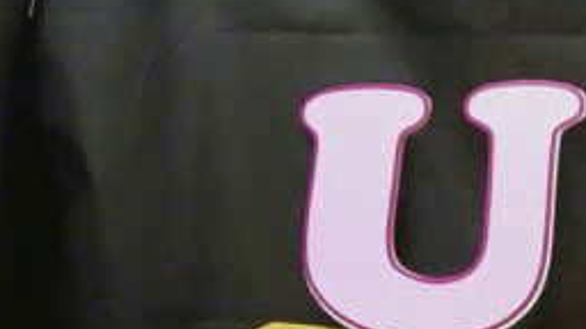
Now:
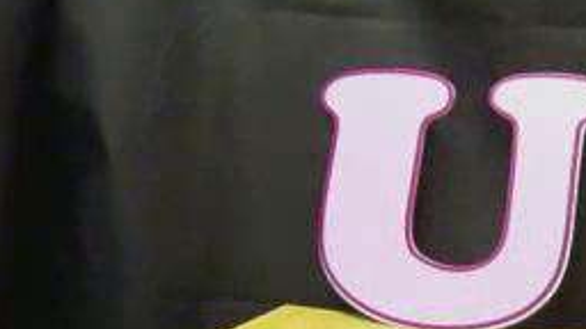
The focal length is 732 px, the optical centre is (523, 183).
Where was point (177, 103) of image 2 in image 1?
[159, 126]
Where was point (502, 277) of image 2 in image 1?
[483, 288]
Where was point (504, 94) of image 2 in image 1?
[479, 105]
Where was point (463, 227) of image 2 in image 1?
[443, 239]
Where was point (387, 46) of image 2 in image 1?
[362, 61]
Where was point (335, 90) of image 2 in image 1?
[312, 107]
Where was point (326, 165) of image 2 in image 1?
[306, 183]
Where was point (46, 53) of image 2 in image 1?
[28, 81]
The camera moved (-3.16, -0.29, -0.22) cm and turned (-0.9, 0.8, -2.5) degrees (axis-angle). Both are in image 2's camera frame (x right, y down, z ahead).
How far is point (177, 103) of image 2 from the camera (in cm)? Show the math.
Same point in image 1: (159, 126)
Lens distortion: too large to triangulate
Estimated depth ≈ 75.3 cm
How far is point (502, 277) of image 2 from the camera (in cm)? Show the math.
Same point in image 1: (483, 288)
Lens distortion: too large to triangulate
Estimated depth ≈ 74.3 cm
